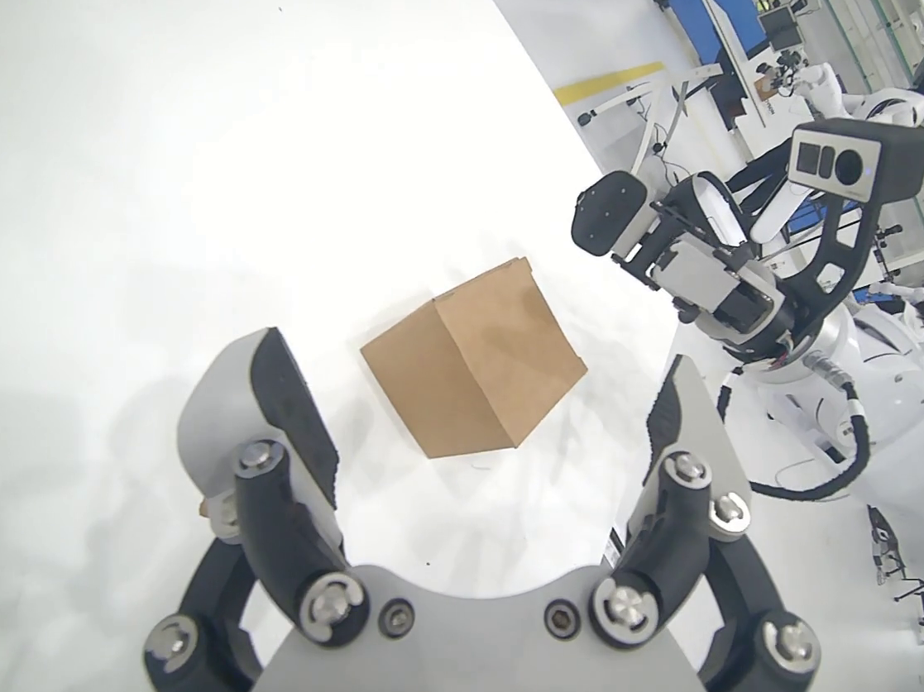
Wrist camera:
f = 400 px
What distance is the brown cardboard carton at <472, 369> from the camera at? In millimetres, please. Just the number.
189

Planning a pinch grasp: is the brown cardboard carton at <472, 369> narrower than the 40 millimeters finger gap? Reply YES or NO.
NO

